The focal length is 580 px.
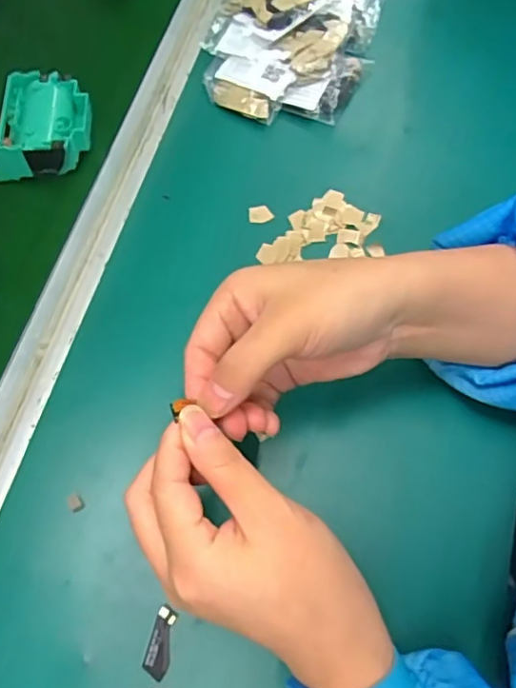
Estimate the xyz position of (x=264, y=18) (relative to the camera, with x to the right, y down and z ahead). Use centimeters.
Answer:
(0.4, -27.2, 48.6)

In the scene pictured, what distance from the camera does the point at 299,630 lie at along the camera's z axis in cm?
24.6

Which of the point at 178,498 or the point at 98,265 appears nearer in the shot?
the point at 178,498

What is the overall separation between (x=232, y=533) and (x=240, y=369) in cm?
7.4

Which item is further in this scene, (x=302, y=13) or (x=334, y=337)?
(x=302, y=13)

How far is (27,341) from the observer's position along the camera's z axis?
0.388m

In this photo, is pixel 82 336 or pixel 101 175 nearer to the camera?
pixel 82 336

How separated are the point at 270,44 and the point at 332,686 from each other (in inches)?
17.93

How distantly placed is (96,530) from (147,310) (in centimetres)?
15.3

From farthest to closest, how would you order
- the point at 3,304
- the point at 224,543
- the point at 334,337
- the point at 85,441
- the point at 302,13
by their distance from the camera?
the point at 302,13, the point at 3,304, the point at 85,441, the point at 334,337, the point at 224,543

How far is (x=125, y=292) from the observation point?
411 millimetres

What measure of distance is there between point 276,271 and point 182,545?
0.143m

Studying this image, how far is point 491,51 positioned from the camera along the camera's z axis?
1.831 feet

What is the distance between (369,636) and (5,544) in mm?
216

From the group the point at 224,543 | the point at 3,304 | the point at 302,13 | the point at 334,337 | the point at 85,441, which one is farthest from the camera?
the point at 302,13

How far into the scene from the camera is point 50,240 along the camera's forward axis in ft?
1.418

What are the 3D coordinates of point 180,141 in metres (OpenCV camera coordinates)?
(-0.064, -0.164, 0.463)

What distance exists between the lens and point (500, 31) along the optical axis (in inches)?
21.95

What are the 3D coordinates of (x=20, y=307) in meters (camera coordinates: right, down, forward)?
(-0.178, -0.027, 0.414)

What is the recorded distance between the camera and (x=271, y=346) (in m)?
0.275

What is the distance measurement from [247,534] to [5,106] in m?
0.369

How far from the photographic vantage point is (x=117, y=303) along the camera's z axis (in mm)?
407

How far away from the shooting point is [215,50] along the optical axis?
483 millimetres
